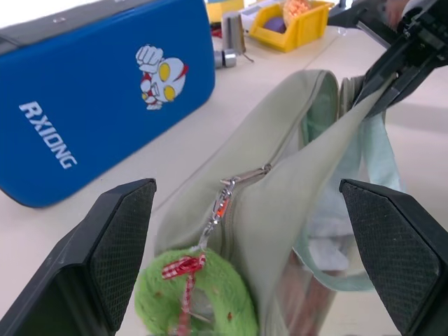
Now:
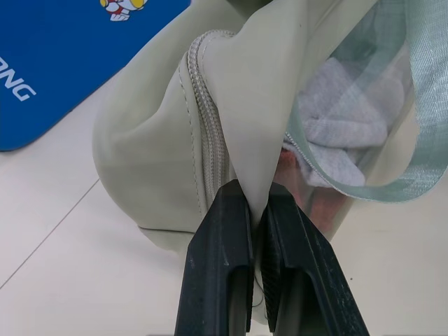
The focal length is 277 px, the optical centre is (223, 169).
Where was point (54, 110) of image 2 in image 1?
[87, 176]
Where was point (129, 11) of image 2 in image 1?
[162, 102]
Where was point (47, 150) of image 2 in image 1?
[76, 211]
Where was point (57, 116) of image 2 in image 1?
[88, 181]
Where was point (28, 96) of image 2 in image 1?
[70, 165]
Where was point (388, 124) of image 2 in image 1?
hidden
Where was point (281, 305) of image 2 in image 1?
on the gripper
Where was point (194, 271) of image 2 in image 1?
on the gripper
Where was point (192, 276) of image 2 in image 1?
on the gripper
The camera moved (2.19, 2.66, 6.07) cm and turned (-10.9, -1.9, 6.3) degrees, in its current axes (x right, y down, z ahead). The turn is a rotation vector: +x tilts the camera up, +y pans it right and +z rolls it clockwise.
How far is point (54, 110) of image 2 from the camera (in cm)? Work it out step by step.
In image 1: (87, 176)
Lens distortion: small
Corrected for the turn = (87, 176) rotated by (10.9, 1.9, -6.3) degrees = (96, 138)
Shift in x = 96 - 54 = 42 px
Pixels from centre = 96 - 223 = -127 px
Depth = (focal length * move right - pixels from centre * move ahead) / shift = (277 * 2.19 - (-127) * 6.07) / 42 = (606.63 - (-770.89)) / 42 = 1377.52 / 42 = 32.8 cm
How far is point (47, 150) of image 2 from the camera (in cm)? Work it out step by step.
In image 1: (76, 211)
Lens distortion: small
Corrected for the turn = (76, 211) rotated by (10.9, 1.9, -6.3) degrees = (92, 173)
Shift in x = 92 - 47 = 45 px
Pixels from centre = 92 - 223 = -131 px
Depth = (focal length * move right - pixels from centre * move ahead) / shift = (277 * 2.19 - (-131) * 6.07) / 45 = (606.63 - (-795.17)) / 45 = 1401.8 / 45 = 31.2 cm
